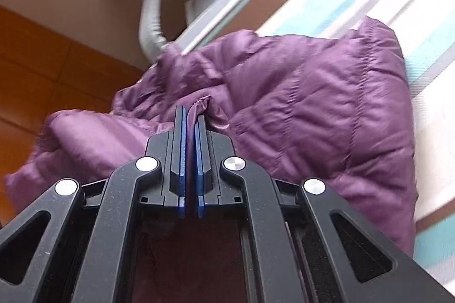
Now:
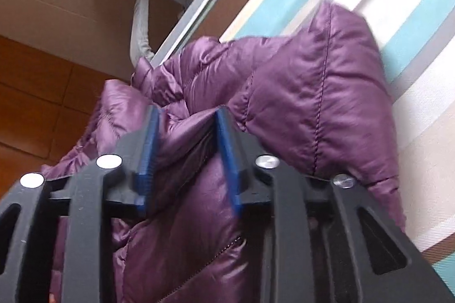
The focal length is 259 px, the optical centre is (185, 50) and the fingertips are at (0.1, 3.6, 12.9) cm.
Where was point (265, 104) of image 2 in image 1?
[317, 87]
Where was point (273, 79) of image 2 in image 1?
[325, 68]
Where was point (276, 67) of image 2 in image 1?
[328, 60]
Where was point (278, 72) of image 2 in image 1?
[330, 64]
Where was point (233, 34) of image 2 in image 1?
[273, 30]
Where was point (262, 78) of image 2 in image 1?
[314, 67]
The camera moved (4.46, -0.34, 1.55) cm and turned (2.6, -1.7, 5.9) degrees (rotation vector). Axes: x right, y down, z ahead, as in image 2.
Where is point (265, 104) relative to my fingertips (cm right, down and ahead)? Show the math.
Match in image 1: (317, 87)
Lens distortion: too large to triangulate
Depth by eye ≈ 11.1 cm
Right of the camera ≈ 3.6 cm
Down from the camera ≈ 2.4 cm
Offset = (right, down, depth) − fingertips = (3.6, 2.4, 11.1) − (0.1, 3.6, 12.9) = (3.5, -1.2, -1.8) cm
Between the fingers? maybe
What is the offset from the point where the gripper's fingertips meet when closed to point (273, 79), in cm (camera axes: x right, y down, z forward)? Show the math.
Match in image 1: (325, 68)
Lens distortion: too large to triangulate
Depth by eye ≈ 11.1 cm
Right of the camera = (x − centre x) × depth ÷ focal length = (273 − 185) × 11.1 ÷ 259 = 3.8 cm
Down from the camera = (y − centre y) × depth ÷ focal length = (79 − 50) × 11.1 ÷ 259 = 1.2 cm
Offset = (right, down, depth) − fingertips = (3.8, 1.2, 11.1) − (0.1, 3.6, 12.9) = (3.7, -2.4, -1.8) cm
Between the fingers? no
